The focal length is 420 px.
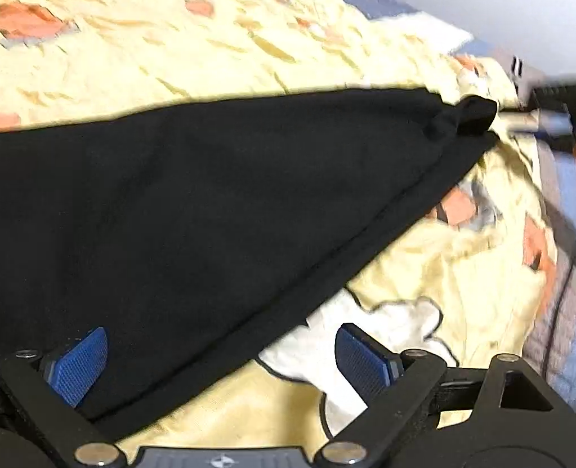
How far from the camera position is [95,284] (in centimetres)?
17.5

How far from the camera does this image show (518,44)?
1567 millimetres

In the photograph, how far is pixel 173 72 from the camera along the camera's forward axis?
0.369m

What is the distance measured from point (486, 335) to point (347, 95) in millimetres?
246

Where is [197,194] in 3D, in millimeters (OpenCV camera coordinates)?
(-51, -23, 233)

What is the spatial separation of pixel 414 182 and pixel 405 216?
5.0 centimetres

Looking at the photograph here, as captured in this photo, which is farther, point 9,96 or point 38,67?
point 38,67

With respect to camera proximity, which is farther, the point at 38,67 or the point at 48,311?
the point at 38,67

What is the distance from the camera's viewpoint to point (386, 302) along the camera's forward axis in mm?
223

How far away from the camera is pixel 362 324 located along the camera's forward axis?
8.25 inches

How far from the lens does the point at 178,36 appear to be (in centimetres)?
44.3

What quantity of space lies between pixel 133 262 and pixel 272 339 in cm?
7.4

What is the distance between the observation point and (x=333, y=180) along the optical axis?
283 mm

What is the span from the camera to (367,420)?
0.239ft

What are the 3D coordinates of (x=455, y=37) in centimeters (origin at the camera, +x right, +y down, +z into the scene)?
(55.4, -61.0, 116.3)

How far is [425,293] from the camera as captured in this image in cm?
23.1

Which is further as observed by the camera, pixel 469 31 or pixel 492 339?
pixel 469 31

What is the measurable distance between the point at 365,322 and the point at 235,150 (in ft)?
0.459

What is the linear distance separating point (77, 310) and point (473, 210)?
285mm

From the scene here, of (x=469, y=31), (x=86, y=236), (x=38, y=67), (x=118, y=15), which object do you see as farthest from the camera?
(x=469, y=31)

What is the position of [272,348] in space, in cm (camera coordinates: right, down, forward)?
(-0.6, 5.1, 18.5)

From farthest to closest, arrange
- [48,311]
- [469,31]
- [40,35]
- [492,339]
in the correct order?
[469,31]
[40,35]
[492,339]
[48,311]

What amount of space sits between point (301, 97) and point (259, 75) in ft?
0.244
